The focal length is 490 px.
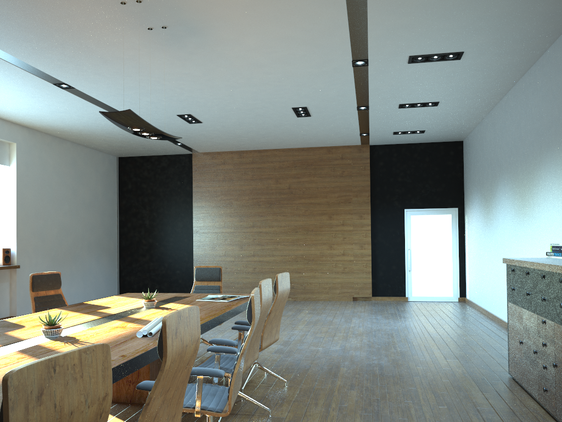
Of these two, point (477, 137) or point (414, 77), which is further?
point (477, 137)

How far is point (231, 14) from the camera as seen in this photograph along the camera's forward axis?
486 centimetres

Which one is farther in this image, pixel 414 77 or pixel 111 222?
pixel 111 222

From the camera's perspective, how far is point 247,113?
8628mm

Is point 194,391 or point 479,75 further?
point 479,75

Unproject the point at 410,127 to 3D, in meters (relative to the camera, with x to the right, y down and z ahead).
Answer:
(2.62, -2.15, 9.83)

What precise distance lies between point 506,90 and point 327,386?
548cm

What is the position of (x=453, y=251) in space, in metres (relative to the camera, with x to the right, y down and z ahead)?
(3.98, 0.43, 11.25)

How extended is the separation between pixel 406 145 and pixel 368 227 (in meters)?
2.14

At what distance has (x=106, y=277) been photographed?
40.0 feet

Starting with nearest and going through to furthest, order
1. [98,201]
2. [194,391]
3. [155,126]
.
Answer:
[194,391] → [155,126] → [98,201]

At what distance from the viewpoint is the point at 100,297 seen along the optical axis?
11.9 meters

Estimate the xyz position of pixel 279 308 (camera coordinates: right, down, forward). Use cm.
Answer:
(-2, 75, 488)

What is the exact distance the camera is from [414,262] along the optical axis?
1143 centimetres

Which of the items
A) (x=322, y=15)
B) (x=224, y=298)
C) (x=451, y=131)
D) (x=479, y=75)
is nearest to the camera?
(x=322, y=15)

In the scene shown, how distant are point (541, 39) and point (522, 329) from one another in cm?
335

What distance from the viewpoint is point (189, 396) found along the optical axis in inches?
126

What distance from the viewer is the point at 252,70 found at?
6.47m

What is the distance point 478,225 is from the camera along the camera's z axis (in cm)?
977

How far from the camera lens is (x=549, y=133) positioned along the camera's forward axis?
587 cm

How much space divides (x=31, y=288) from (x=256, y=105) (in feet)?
14.9

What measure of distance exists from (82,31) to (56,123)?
4.48 metres

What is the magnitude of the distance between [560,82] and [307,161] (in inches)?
267
